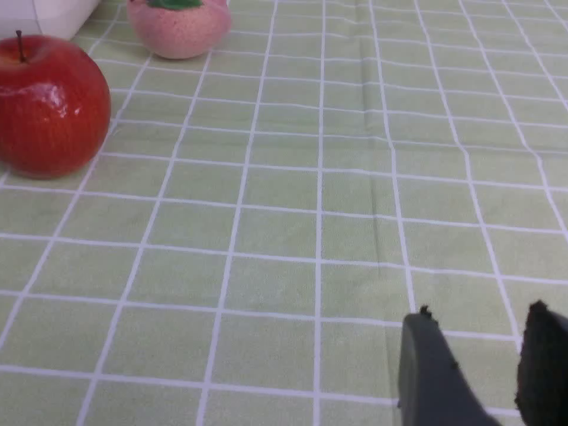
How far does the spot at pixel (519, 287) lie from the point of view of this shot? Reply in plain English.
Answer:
The camera is 283 millimeters from the spot at pixel (519, 287).
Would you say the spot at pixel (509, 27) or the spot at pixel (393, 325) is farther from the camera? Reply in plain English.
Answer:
The spot at pixel (509, 27), it's more distant.
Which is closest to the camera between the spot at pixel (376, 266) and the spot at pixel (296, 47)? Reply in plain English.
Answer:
The spot at pixel (376, 266) is nearer the lens.
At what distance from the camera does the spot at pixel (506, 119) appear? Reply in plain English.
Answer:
Close to 402 millimeters.
